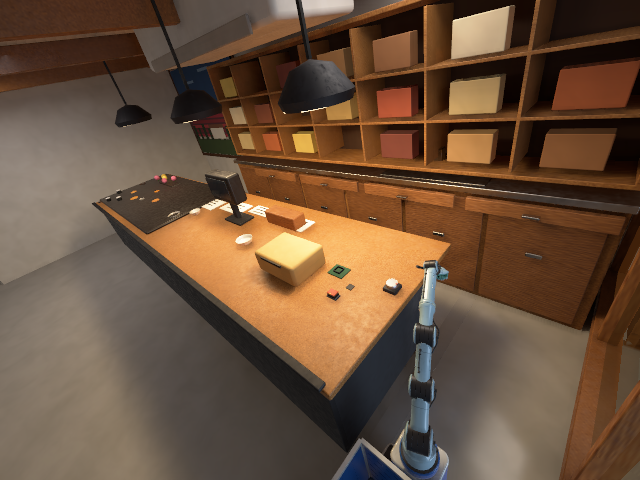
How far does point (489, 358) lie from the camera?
8.141ft

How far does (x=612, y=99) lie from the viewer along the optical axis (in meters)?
1.743

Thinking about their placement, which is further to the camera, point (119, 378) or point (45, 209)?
point (45, 209)

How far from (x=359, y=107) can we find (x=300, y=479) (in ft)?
10.579

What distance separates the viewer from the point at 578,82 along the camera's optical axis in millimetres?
1803

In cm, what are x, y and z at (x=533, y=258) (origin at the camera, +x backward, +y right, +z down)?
(-244.5, 185.0, 16.0)

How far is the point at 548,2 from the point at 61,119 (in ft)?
25.273

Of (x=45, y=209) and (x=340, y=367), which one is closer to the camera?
(x=340, y=367)

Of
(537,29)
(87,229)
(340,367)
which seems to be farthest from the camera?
(87,229)

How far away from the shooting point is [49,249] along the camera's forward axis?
19.619 feet

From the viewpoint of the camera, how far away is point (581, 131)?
195.2cm

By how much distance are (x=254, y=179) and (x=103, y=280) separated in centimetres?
320.0

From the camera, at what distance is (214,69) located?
4.430m

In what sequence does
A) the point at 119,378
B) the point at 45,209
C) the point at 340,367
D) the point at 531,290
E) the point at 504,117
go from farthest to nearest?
the point at 45,209 → the point at 119,378 → the point at 531,290 → the point at 504,117 → the point at 340,367

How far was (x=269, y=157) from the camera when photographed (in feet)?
14.622

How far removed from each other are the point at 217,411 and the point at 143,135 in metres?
6.623

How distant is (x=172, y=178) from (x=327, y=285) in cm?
457.4

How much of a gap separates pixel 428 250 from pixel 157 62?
3.655 m

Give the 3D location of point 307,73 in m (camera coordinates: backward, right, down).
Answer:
(-1.661, -0.074, -0.980)

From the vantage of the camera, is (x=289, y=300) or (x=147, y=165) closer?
(x=289, y=300)

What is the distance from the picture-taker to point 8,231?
5.485 meters

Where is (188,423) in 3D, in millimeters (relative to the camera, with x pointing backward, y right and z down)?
(-2528, -1178, 1644)

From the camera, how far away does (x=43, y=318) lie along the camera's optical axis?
171.51 inches
